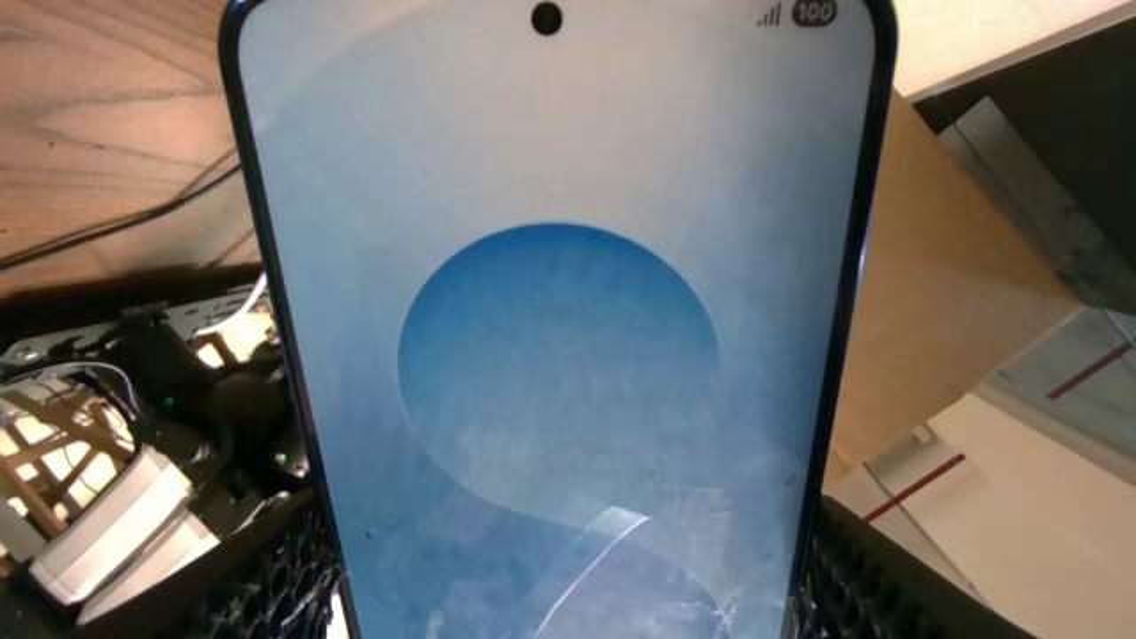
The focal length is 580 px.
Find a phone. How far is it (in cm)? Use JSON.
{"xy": [561, 178], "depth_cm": 7.1}
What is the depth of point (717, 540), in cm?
8.8
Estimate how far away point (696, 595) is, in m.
0.09
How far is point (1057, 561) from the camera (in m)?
2.12
